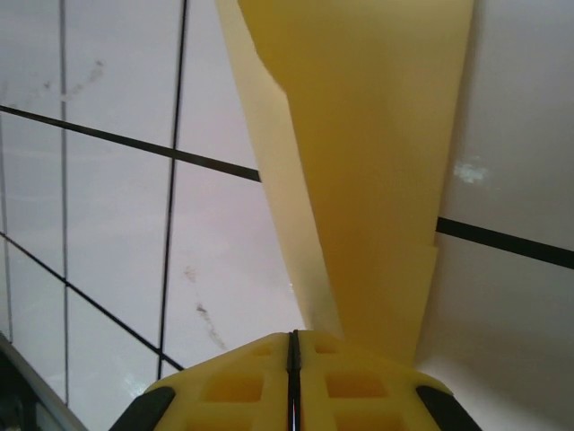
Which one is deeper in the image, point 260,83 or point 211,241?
point 211,241
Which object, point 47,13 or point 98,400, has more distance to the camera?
point 98,400
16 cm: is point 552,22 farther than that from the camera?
no
